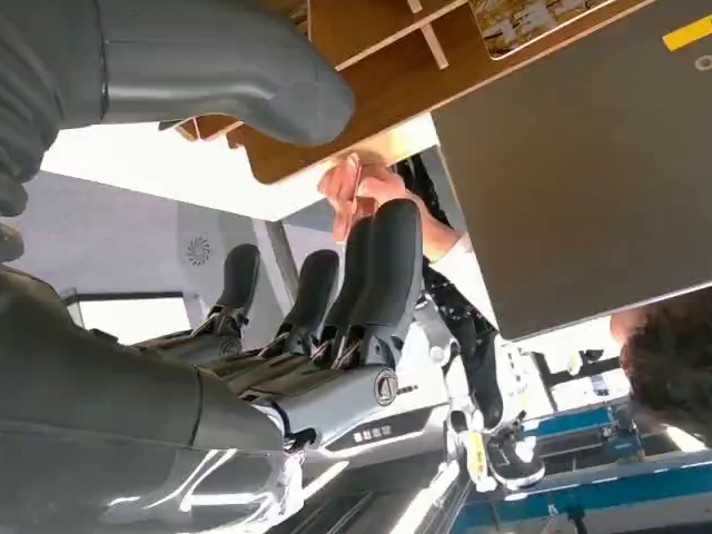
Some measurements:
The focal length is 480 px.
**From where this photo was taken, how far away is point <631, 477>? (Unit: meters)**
3.817

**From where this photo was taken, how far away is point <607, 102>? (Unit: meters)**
0.287

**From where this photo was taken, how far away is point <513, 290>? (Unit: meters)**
0.275

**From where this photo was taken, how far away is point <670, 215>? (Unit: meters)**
0.251

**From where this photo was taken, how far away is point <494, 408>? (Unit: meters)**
1.945

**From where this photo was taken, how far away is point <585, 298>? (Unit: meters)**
0.256

